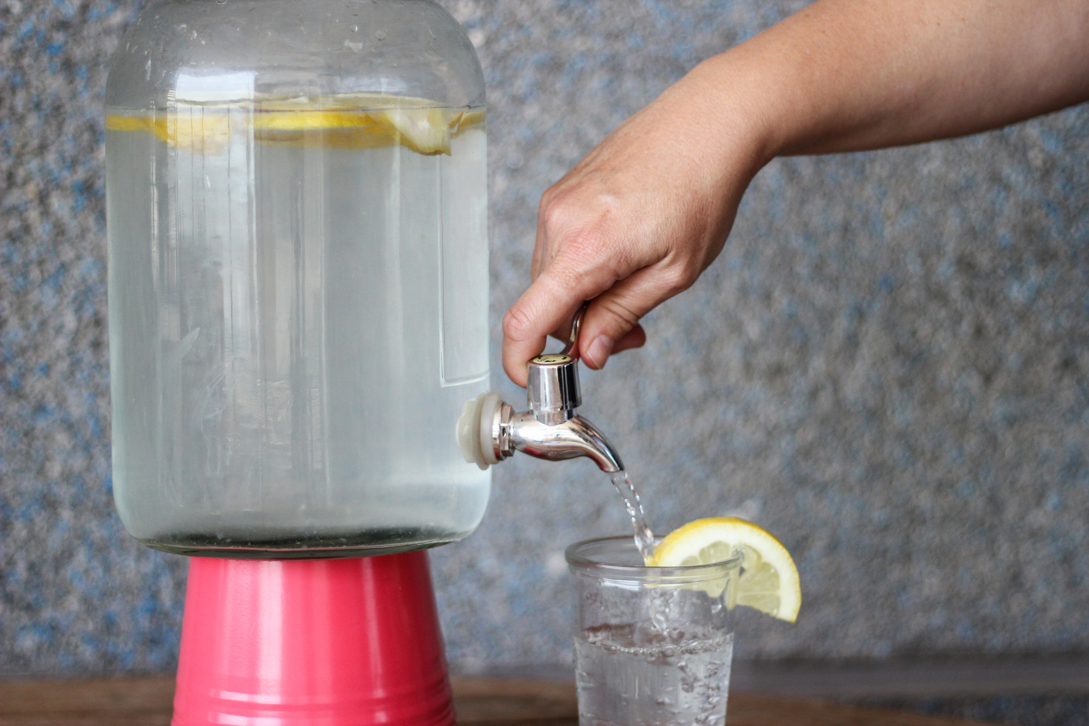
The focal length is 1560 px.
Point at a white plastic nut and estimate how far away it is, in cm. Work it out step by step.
Position in the image: (478, 428)
Opposite edges: (475, 463), (481, 394)
Apparent size = sqrt((481 - 475)^2 + (463 - 394)^2) = 69 px
Real size ≈ 3.1 cm
Depth = focal length * real size / apparent size = 1560 * 3.1 / 69 = 70.1 cm
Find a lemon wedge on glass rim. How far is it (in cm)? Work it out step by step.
Position in the image: (756, 562)
Opposite edges: (674, 530), (800, 592)
Apparent size = sqrt((800 - 674)^2 + (592 - 530)^2) = 140 px
Real size ≈ 6.4 cm
Depth = focal length * real size / apparent size = 1560 * 6.4 / 140 = 71.3 cm
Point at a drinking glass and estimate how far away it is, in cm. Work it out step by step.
Position in the image: (651, 636)
Opposite edges: (610, 538), (686, 724)
Apparent size = sqrt((686 - 610)^2 + (724 - 538)^2) = 201 px
Real size ≈ 8.8 cm
Depth = focal length * real size / apparent size = 1560 * 8.8 / 201 = 68.3 cm
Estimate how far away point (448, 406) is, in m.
0.71
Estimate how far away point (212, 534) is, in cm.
67.1
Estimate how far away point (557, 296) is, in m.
0.67
